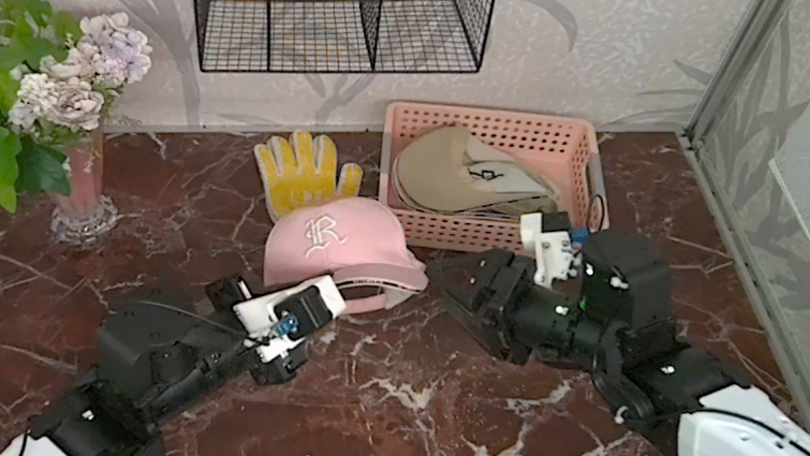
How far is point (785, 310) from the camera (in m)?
1.080
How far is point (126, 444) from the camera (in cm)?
57.6
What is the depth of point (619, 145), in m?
1.227
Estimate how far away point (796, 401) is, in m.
0.961
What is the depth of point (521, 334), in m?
0.713
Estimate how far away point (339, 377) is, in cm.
96.6
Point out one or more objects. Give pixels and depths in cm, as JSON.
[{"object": "pink glass vase", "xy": [85, 217], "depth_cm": 108.6}, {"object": "purple white flower bouquet", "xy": [50, 79], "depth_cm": 85.2}]
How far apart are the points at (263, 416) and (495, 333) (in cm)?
33.3
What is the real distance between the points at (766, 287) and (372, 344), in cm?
57.6
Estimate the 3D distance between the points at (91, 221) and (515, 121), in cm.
62.3
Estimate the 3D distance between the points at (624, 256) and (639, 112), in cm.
72.3
